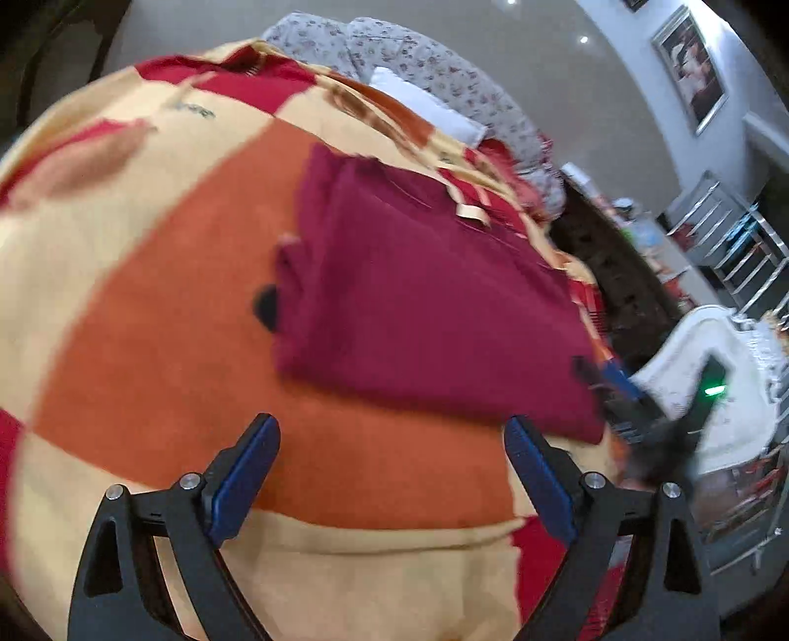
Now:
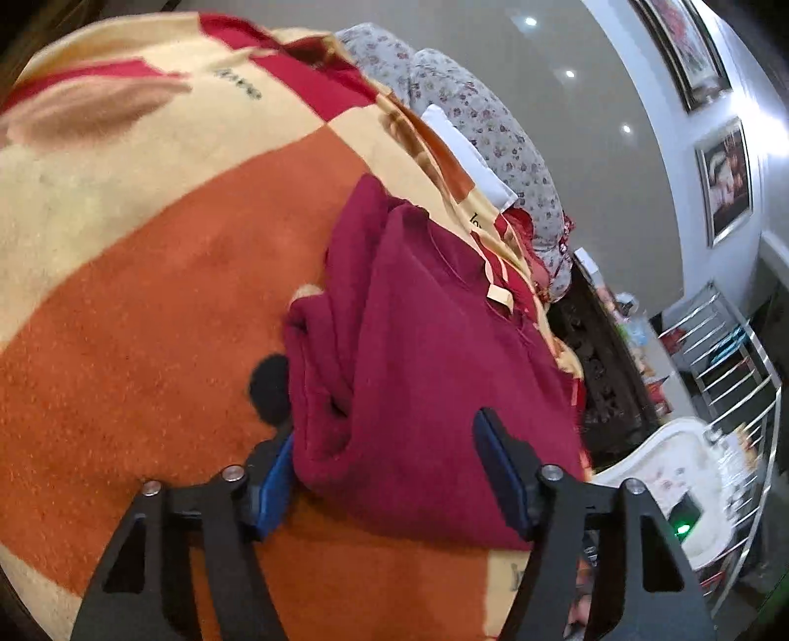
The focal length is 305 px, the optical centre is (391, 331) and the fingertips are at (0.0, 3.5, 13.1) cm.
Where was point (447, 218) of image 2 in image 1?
[404, 160]
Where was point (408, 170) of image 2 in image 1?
[359, 132]
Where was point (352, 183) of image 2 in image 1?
[309, 155]
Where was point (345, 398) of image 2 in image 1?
[322, 304]
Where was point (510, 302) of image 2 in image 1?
[482, 216]
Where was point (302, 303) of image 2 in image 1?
[282, 247]
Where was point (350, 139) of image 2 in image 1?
[298, 121]
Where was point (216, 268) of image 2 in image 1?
[214, 239]
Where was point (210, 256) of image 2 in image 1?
[208, 232]
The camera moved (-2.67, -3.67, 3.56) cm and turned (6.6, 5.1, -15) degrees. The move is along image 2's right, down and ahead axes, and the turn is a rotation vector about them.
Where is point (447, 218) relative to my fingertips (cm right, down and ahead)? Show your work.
In image 1: (404, 160)
Lens distortion: too large to triangulate
Depth by eye ≈ 30.5 cm
Right of the camera ≈ 6.0 cm
Down from the camera ≈ -12.0 cm
From the fingertips = (right, down, depth) - fingertips = (6.0, -12.0, 30.5) - (0.0, 3.5, 13.1) = (6.0, -15.5, 17.4) cm
Between the fingers? no
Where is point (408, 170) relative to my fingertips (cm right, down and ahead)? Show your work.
In image 1: (359, 132)
Lens distortion: too large to triangulate
Depth by eye ≈ 28.4 cm
Right of the camera ≈ 1.7 cm
Down from the camera ≈ -16.6 cm
From the fingertips = (right, down, depth) - fingertips = (1.7, -16.6, 28.4) - (0.0, 3.5, 13.1) = (1.7, -20.1, 15.3) cm
Between the fingers? no
